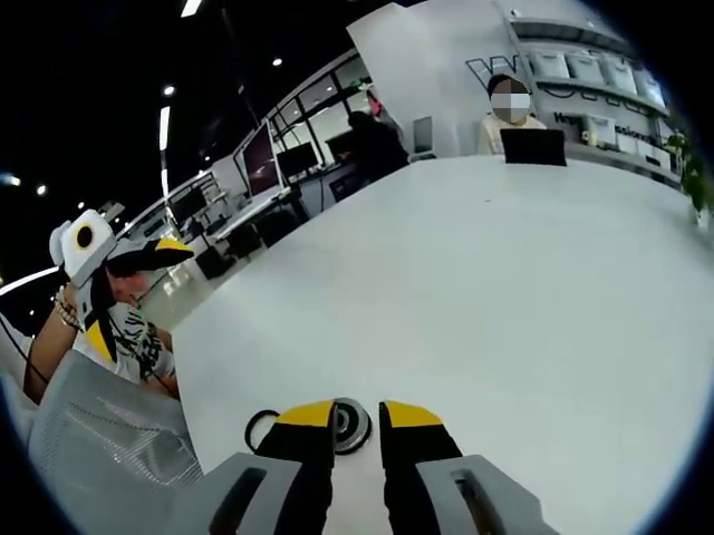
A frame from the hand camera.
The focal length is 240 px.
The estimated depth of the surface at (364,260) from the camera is 36 cm.
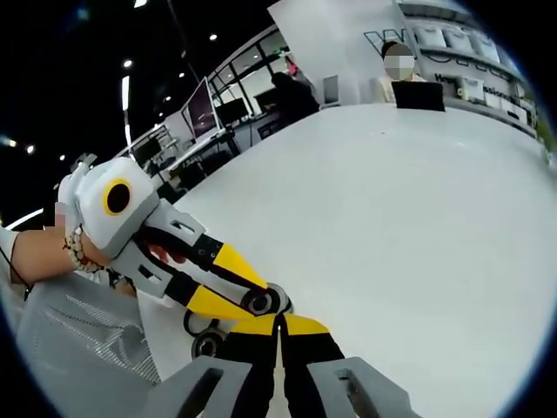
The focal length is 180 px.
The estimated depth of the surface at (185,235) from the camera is 14 cm.
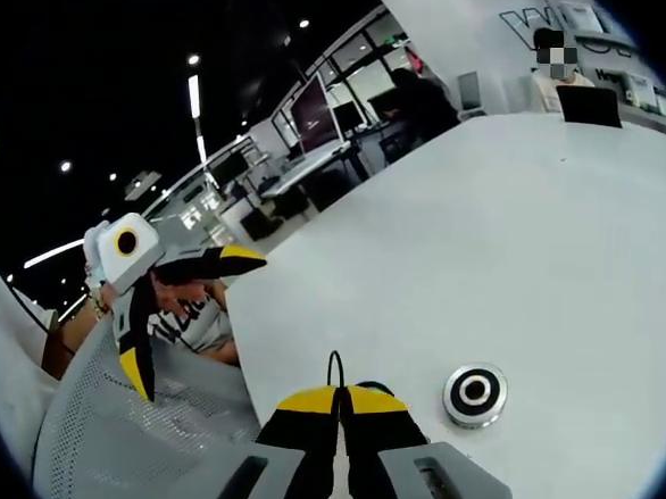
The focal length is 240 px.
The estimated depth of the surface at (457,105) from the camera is 174 cm.
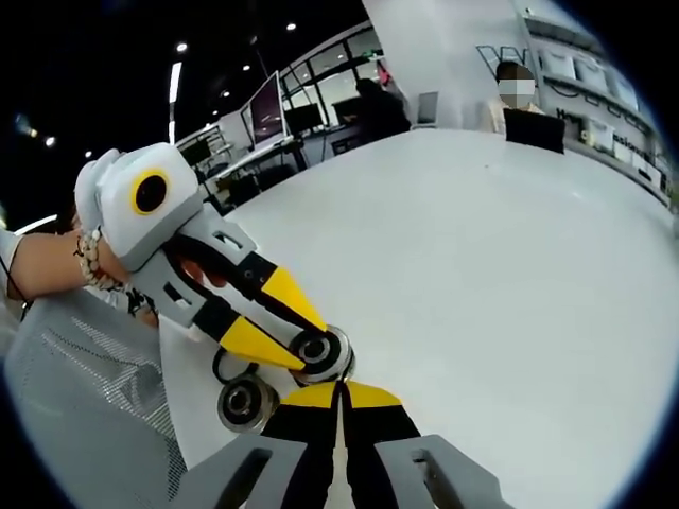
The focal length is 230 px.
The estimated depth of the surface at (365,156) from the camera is 59 cm.
